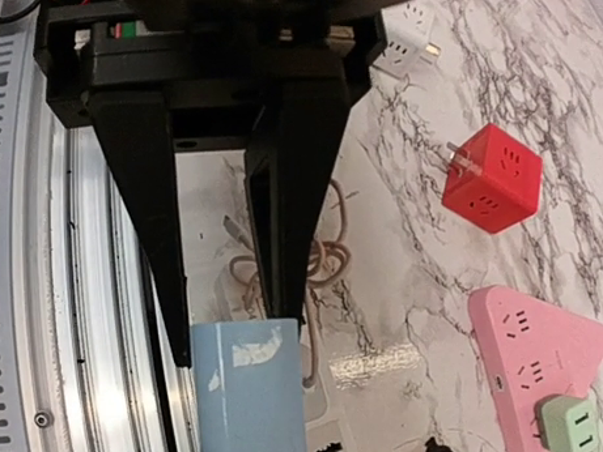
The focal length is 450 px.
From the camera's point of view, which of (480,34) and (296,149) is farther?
(480,34)

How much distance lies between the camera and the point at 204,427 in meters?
0.097

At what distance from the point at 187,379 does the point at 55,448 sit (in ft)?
0.322

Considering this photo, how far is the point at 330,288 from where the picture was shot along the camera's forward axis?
1.030ft

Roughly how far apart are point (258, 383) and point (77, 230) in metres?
0.227

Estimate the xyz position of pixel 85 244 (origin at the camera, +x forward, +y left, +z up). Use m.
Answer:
(0.275, 0.142, -0.011)

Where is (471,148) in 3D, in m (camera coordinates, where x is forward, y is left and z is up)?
(0.349, -0.139, 0.064)

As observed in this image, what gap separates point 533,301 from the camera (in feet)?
1.049

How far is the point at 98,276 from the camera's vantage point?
271mm

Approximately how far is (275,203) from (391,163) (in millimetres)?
259

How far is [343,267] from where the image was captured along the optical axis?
12.67 inches

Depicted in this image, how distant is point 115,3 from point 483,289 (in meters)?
0.315

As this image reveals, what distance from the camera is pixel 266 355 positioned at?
0.103 metres

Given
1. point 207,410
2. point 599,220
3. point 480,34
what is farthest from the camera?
point 480,34

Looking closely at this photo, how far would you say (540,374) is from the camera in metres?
0.303

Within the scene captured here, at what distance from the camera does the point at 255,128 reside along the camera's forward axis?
0.149m

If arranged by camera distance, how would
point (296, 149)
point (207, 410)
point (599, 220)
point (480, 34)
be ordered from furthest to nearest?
point (480, 34) → point (599, 220) → point (296, 149) → point (207, 410)

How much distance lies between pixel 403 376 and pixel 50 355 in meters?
0.242

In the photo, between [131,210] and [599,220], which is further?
[599,220]

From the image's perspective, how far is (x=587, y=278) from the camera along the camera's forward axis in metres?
0.398

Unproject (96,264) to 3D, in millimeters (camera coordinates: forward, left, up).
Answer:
(273, 134, -24)

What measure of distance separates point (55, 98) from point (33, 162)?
20.2 cm

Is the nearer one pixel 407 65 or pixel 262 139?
pixel 262 139
